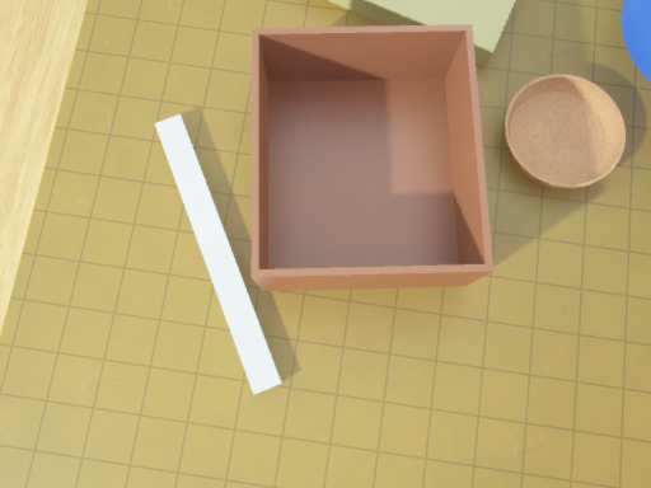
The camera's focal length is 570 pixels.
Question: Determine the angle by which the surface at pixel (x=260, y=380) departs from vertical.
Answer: 90°

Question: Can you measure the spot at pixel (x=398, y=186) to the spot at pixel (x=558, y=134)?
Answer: 108 mm

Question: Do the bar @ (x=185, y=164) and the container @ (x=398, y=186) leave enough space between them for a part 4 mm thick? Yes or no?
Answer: yes

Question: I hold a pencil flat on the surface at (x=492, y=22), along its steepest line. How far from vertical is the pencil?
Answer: 90°

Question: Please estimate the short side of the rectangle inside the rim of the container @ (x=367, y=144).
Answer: 114 mm

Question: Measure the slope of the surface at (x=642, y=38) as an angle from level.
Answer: 81°

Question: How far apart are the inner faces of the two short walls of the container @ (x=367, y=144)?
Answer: 131 mm

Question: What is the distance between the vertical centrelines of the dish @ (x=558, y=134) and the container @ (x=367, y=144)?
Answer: 128 mm

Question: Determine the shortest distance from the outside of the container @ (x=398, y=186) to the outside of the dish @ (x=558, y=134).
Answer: 28 mm

